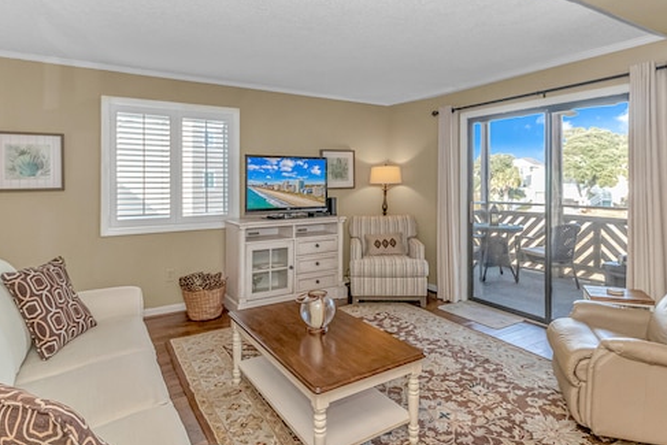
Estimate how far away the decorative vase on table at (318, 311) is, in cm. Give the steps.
Opposite edges: (316, 290), (316, 333)
True size ≈ 26.0 cm
Size in pixels = 333 - 290 = 43 px
Focal length ≈ 400 px
Depth = focal length * true size / size in pixels = 400 * 26.0 / 43 = 241.9 cm
